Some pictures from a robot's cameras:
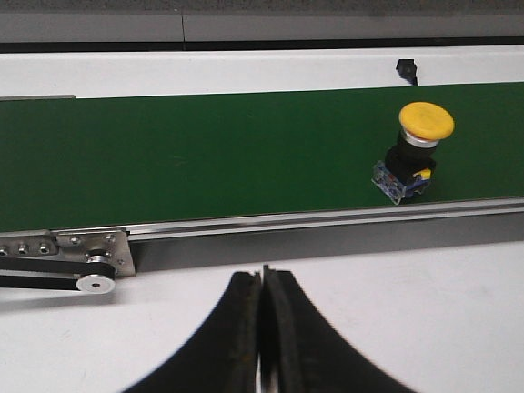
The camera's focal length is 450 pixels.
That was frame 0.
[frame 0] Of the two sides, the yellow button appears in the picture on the right.
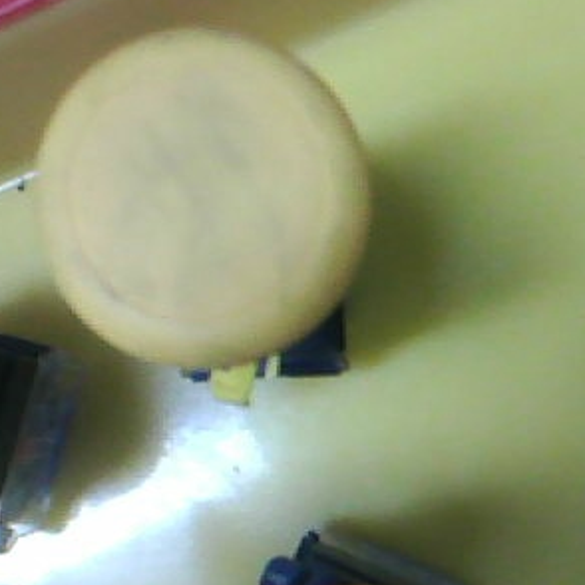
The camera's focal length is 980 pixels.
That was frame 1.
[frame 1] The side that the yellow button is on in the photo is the left.
